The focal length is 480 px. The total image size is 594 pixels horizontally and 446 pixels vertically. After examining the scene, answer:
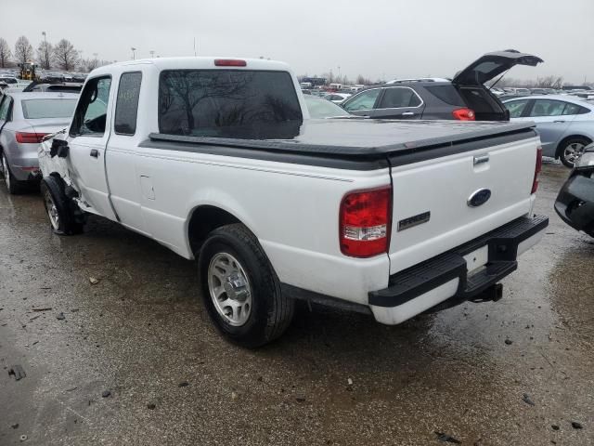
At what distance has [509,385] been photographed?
2.90 metres

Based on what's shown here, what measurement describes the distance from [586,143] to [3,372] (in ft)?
36.2

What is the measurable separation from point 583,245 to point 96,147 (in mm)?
5212

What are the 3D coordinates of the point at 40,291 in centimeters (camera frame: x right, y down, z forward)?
(-232, 62, 435)

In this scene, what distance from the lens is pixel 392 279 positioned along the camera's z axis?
251cm

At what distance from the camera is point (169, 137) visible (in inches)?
138

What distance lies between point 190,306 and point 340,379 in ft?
5.19

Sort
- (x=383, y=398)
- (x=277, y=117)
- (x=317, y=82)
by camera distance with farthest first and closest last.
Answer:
1. (x=317, y=82)
2. (x=277, y=117)
3. (x=383, y=398)

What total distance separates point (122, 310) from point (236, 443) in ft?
6.23

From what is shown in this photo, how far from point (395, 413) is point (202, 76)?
118 inches

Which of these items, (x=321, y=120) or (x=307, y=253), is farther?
(x=321, y=120)

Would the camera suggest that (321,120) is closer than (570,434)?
No

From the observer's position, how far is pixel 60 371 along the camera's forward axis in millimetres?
3119

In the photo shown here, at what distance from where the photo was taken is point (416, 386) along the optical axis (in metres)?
2.93

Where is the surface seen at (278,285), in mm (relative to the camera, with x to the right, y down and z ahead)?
(-110, 382, 2941)

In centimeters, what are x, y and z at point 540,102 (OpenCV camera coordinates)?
(550, -272, 1089)

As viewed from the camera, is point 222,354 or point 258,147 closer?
point 258,147

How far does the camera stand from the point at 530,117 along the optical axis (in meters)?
11.0

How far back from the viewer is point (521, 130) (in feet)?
11.0

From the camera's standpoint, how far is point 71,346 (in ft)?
11.2

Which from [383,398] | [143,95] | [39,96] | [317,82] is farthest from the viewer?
[317,82]

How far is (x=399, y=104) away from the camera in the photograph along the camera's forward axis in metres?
9.48

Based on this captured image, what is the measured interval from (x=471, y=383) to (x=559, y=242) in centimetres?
327
